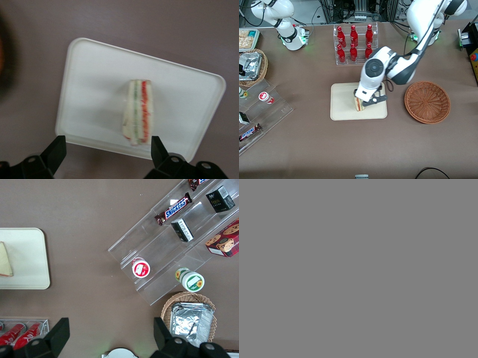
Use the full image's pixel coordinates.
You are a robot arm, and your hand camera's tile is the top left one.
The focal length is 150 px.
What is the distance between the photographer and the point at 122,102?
0.361 meters

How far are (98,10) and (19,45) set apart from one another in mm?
192

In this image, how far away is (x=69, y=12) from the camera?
30.7 cm

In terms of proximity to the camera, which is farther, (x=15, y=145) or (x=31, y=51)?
(x=15, y=145)

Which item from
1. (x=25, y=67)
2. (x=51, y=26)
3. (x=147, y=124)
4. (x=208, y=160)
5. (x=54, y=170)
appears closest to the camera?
(x=54, y=170)

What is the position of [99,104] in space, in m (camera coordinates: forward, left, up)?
(0.362, 0.053, -0.033)

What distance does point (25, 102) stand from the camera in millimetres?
358

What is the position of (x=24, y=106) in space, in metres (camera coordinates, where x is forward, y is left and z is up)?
(0.361, 0.242, -0.039)

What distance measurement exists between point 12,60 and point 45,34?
0.100 meters

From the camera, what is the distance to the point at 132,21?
1.029 feet

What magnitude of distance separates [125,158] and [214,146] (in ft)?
0.830

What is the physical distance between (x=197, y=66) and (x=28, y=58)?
393mm

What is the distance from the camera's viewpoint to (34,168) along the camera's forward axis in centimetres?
9.4

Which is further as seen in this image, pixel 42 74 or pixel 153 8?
pixel 42 74

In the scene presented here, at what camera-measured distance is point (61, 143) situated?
13.7 cm

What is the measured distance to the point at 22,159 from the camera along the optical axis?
0.402 meters

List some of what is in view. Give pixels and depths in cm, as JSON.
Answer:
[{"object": "sandwich", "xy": [139, 111], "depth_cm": 30.2}, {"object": "tray", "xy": [93, 86], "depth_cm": 34.9}]

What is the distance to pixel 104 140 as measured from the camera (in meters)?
0.389
